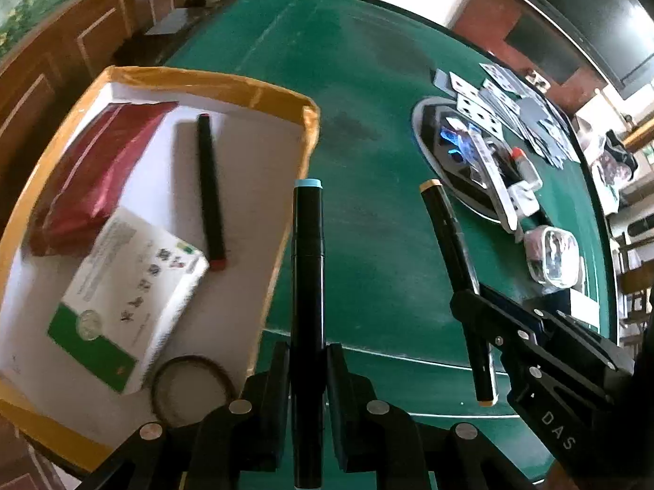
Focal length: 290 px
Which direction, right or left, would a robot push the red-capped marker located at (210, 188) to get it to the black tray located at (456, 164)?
right
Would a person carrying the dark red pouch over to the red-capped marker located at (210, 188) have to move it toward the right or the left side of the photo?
right
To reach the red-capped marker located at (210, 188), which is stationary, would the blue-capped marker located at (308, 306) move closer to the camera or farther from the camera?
farther
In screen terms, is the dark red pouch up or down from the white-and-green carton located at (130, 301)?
up
